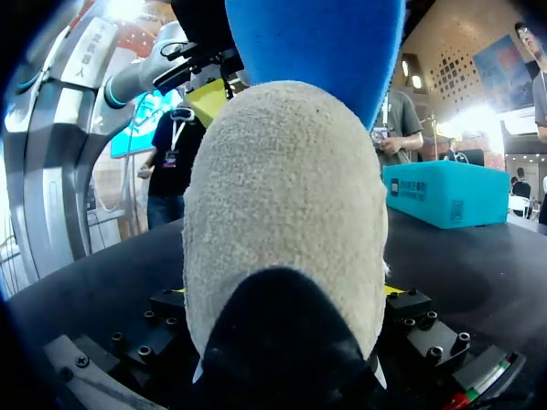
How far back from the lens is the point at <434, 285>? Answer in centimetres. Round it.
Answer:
~12cm.
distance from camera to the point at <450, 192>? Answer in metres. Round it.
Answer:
~0.26m.
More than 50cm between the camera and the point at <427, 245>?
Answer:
No.
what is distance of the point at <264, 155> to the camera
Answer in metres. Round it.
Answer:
~0.05m.
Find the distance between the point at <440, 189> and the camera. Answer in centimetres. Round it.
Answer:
~28cm.
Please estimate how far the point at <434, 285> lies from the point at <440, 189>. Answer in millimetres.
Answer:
~262mm.
